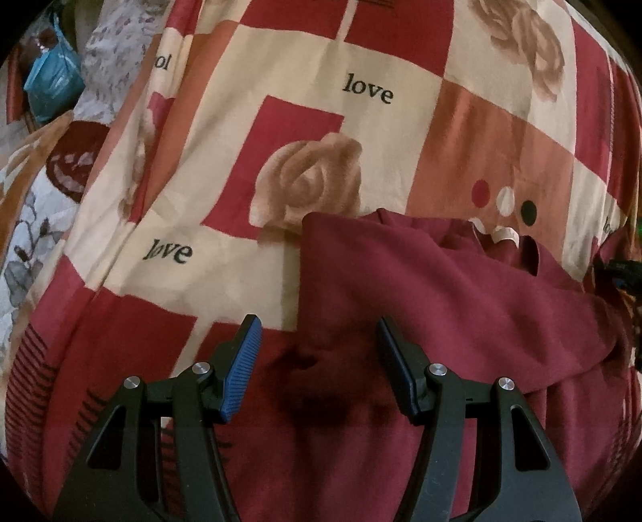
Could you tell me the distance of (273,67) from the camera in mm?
203

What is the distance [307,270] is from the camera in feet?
0.510

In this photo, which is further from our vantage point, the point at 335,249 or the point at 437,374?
the point at 335,249

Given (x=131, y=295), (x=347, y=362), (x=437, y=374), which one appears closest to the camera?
(x=437, y=374)

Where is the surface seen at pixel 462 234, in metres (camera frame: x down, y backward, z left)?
(-0.028, -0.211, -0.140)

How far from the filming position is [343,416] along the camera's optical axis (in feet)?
0.333

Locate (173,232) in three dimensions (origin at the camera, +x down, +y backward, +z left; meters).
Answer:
(-0.027, -0.188, 0.125)

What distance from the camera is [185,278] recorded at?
16.3 cm

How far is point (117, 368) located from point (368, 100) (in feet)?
1.043

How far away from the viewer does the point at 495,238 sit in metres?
0.216

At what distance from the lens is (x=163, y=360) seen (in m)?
0.121

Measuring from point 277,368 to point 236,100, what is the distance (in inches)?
9.79

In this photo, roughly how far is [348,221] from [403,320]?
85 mm

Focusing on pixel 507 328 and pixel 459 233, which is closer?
pixel 507 328

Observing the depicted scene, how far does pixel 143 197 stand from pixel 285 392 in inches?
8.97

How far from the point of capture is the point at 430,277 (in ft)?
0.449

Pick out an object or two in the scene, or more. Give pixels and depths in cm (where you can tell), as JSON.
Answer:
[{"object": "dark maroon cloth garment", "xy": [421, 297], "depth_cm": 12.8}, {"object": "small white tag", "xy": [506, 235], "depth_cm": 20.8}, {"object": "bedsheet", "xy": [305, 133], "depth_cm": 22.3}, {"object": "teal plastic bag", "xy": [50, 86]}]

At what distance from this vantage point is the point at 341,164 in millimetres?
231
